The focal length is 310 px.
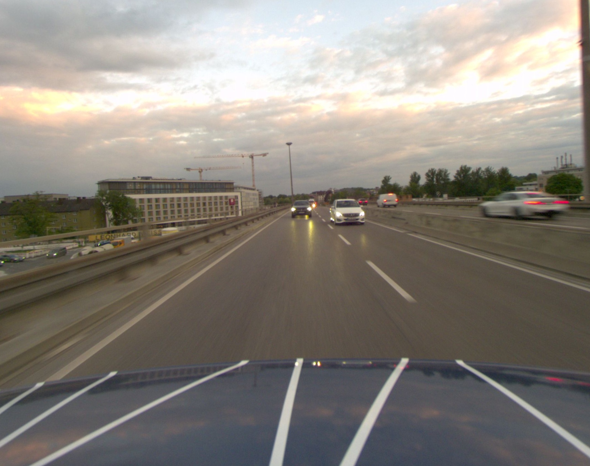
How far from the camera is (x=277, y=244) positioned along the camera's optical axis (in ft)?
39.2

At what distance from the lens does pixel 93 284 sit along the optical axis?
4.86 m

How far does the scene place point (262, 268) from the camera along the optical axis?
786 centimetres

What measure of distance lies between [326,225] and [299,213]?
8.73 metres

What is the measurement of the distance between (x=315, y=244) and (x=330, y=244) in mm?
603

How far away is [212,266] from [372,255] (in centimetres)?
446

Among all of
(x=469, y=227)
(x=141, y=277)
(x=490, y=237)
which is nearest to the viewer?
(x=141, y=277)

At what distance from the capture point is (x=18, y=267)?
5622cm

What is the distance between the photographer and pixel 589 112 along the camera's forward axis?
66.8ft

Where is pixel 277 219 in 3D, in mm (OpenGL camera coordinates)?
(-1471, 1188, -26934)

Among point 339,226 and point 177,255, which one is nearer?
point 177,255

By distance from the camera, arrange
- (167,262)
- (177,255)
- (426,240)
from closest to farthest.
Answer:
(167,262), (177,255), (426,240)

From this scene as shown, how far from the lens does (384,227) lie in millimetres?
16649

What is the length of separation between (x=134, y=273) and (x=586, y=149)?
28352 mm

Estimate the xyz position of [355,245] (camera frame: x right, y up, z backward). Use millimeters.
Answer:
(2093, -430, -10784)

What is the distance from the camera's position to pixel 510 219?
16502mm

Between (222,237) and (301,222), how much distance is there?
10.8 metres

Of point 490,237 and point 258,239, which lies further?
point 258,239

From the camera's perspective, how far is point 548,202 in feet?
44.2

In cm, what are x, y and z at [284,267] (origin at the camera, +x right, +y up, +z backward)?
(-27, -85, -802)

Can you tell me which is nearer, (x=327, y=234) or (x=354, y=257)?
(x=354, y=257)

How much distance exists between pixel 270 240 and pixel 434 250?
6530 mm

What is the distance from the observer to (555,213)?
1321 centimetres
